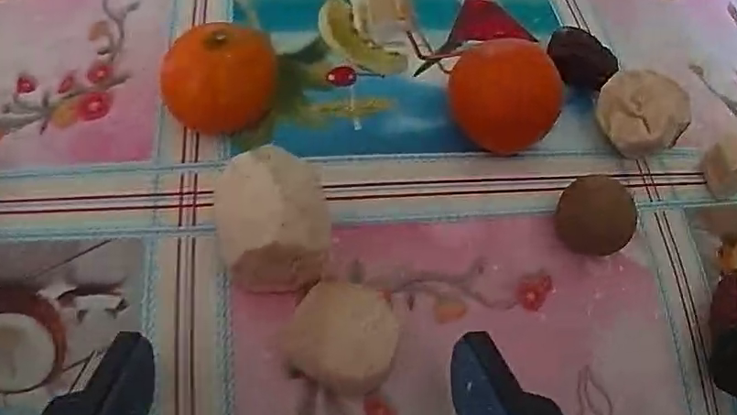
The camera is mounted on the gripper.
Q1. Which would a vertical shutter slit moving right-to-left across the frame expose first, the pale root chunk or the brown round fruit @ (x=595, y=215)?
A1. the brown round fruit

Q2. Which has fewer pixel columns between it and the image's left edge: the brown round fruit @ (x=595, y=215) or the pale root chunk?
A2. the pale root chunk

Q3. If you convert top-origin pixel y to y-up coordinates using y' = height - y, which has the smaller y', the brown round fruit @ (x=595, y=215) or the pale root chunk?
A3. the pale root chunk

